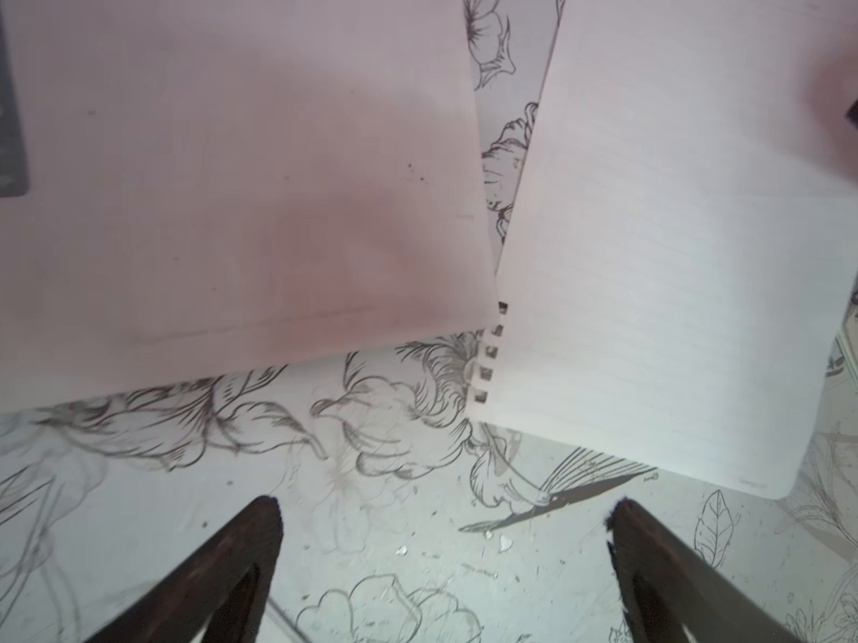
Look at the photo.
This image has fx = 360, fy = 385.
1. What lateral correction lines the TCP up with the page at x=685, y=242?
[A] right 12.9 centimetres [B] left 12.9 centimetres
[A]
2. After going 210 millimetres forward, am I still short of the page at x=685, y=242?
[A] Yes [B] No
[B]
